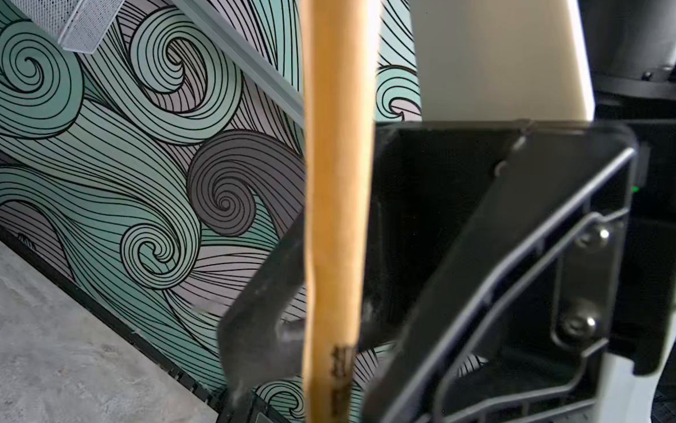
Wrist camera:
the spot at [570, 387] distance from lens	3.8 inches
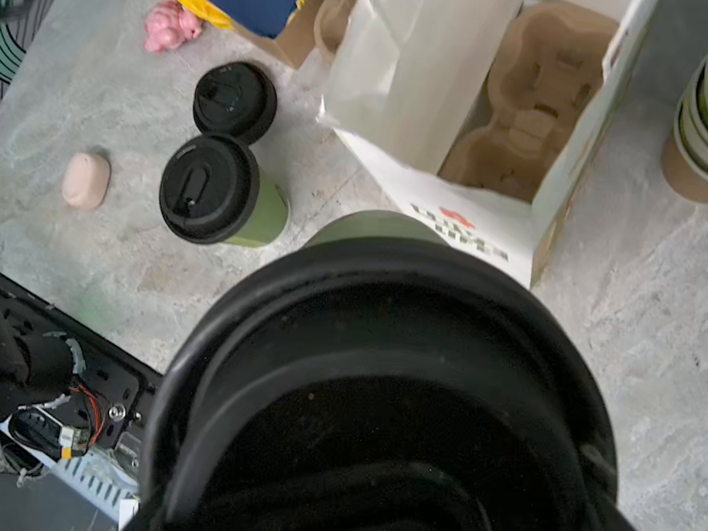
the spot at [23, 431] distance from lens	22.7 inches
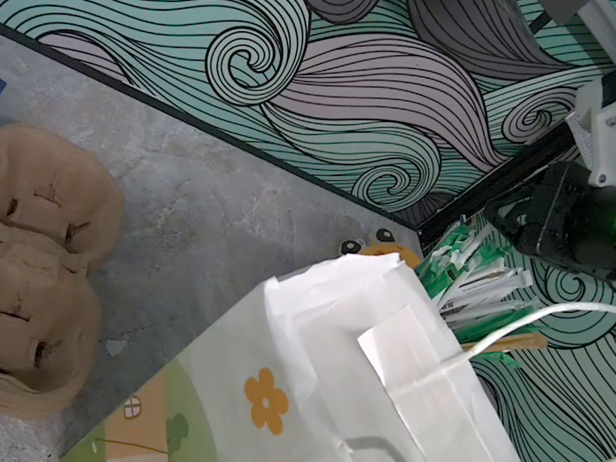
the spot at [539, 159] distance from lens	33.0 inches
